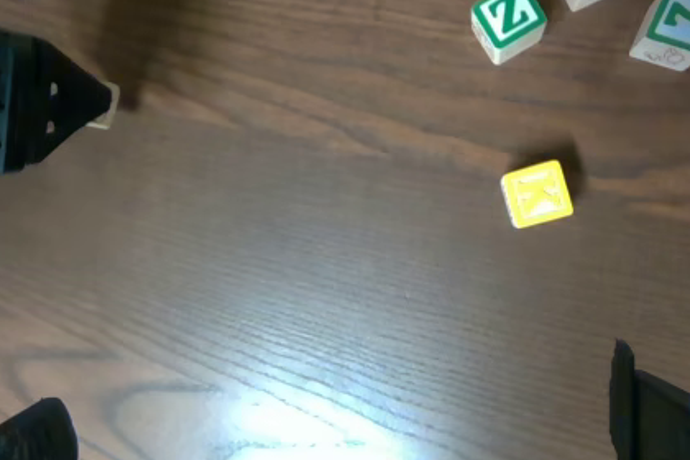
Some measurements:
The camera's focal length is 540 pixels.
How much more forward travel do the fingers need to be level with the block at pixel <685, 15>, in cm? 21 centimeters
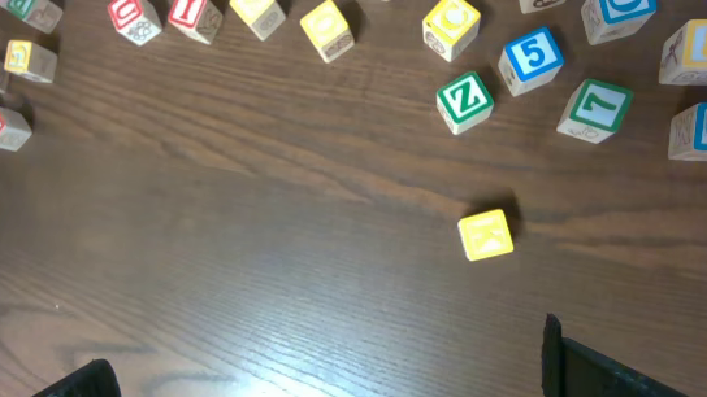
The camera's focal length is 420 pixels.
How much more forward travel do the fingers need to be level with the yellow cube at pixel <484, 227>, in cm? 20 centimeters
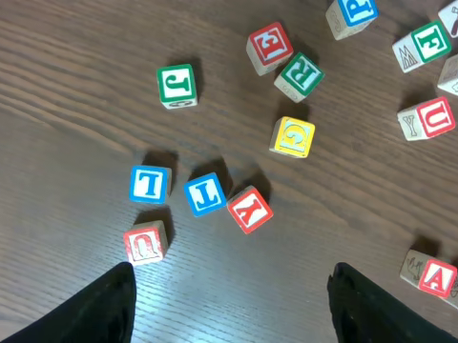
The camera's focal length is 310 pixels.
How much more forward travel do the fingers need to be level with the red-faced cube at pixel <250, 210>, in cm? 16 centimeters
